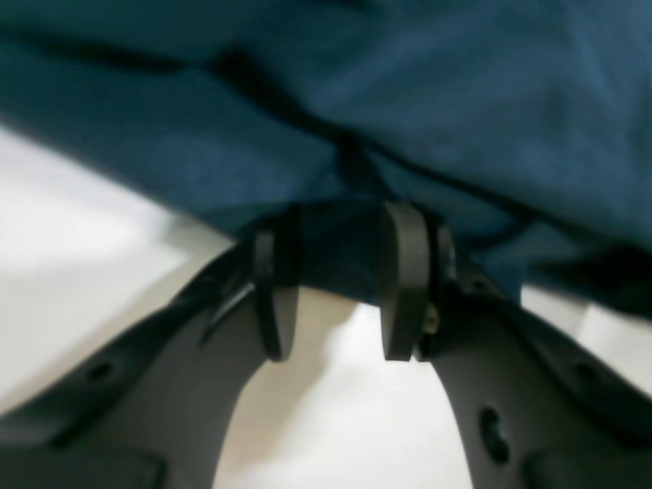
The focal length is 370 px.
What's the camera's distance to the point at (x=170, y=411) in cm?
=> 6.5
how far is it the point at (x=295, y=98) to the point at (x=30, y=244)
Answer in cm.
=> 7.9
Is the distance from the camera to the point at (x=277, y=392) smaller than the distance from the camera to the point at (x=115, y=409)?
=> No
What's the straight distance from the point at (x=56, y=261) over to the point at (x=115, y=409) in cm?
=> 6.5
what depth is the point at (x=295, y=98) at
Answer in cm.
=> 10.2
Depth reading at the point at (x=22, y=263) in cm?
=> 9.9
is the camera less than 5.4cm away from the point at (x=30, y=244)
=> No
